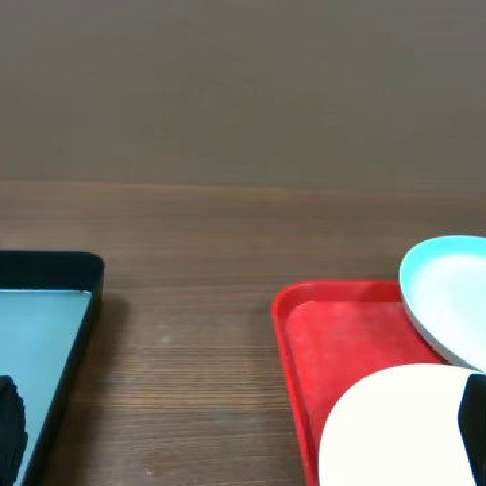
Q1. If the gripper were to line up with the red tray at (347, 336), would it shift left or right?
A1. right

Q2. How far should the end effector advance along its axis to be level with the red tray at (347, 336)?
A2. roughly 22.1 cm

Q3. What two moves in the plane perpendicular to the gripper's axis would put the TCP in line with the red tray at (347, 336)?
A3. 8.7 cm right, then 15.5 cm down

